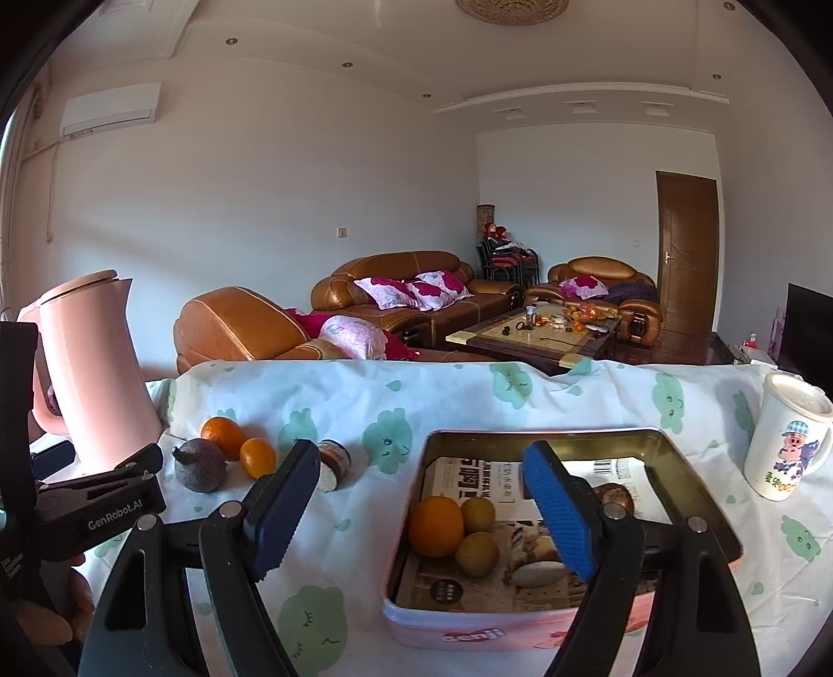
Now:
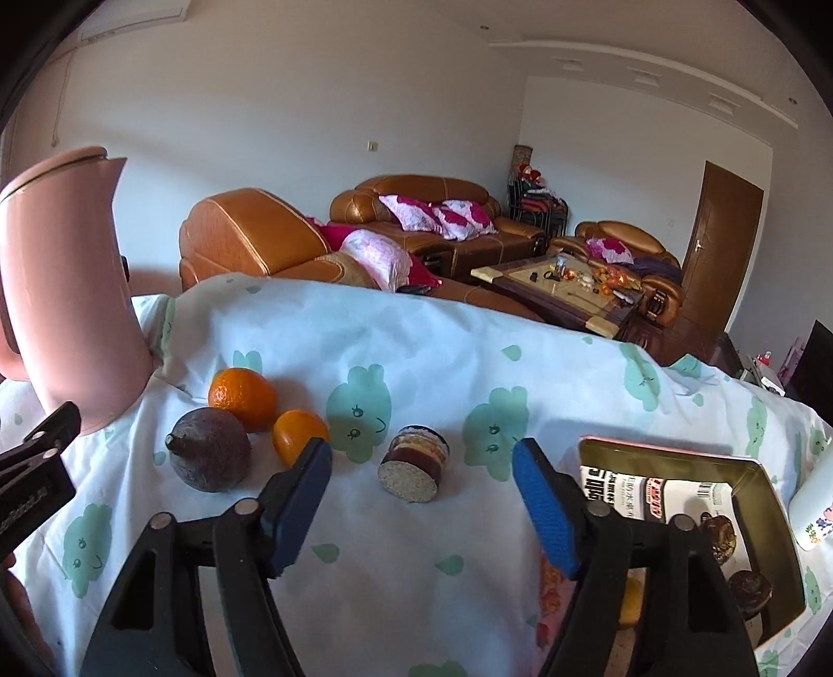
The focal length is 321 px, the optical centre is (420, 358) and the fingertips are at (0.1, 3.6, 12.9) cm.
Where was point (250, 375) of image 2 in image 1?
[226, 421]
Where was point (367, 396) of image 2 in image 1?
[302, 429]
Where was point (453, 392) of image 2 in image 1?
[353, 418]
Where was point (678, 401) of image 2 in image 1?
[552, 395]
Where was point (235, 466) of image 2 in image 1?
[215, 471]
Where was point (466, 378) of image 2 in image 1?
[361, 408]
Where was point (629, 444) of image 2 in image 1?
[482, 433]
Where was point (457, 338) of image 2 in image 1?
[356, 382]
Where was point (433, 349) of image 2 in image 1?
[341, 392]
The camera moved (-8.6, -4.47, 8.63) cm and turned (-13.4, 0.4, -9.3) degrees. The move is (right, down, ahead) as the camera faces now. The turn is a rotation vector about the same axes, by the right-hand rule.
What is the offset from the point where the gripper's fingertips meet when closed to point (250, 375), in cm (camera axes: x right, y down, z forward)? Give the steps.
Same point in image 1: (226, 421)
Lens distortion: too large to triangulate
Depth ≈ 18.3 cm
Right of the camera ≈ -10.8 cm
Down from the camera ≈ 1.1 cm
From the fingertips = (right, down, depth) - fingertips = (-10.8, 1.1, 18.3) - (0.1, 3.6, 12.9) = (-10.9, -2.5, 5.4) cm
Between the fingers? no
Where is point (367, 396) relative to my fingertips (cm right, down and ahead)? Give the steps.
Same point in image 1: (302, 429)
Lens distortion: too large to triangulate
Depth ≈ 21.2 cm
Right of the camera = (x - centre x) * depth / focal length = (367 - 420) * 21.2 / 321 = -3.5 cm
Down from the camera = (y - centre y) * depth / focal length = (396 - 358) * 21.2 / 321 = 2.5 cm
From the fingertips = (right, down, depth) - fingertips = (-3.5, 2.5, 21.2) - (0.1, 3.6, 12.9) = (-3.6, -1.1, 8.3) cm
Between the fingers? no
